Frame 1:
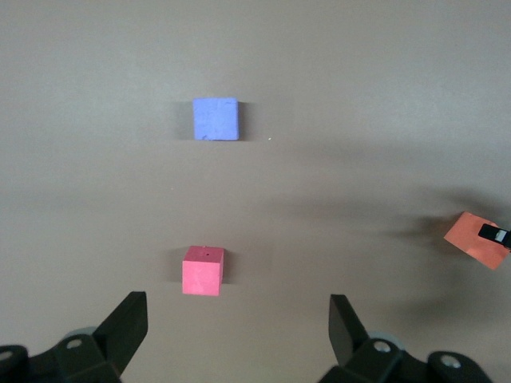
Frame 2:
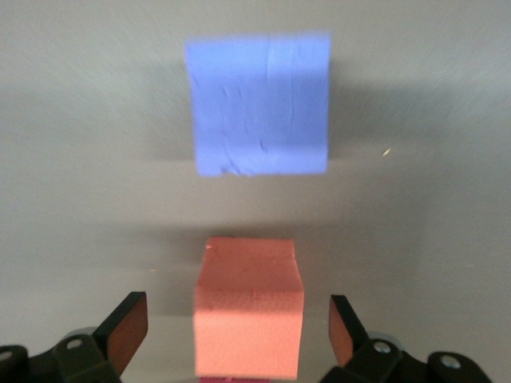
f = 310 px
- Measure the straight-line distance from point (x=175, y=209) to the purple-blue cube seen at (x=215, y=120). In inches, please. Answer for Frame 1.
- Approx. 7.1 inches
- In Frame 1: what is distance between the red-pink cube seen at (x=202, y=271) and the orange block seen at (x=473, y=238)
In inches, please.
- Approx. 17.3 inches
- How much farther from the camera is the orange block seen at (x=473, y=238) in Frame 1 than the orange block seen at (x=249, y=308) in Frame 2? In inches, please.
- 13.2 inches
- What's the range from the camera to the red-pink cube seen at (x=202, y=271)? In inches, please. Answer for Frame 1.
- Approx. 19.6 inches
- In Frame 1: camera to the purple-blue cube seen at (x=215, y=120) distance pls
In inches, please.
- Approx. 17.4 inches
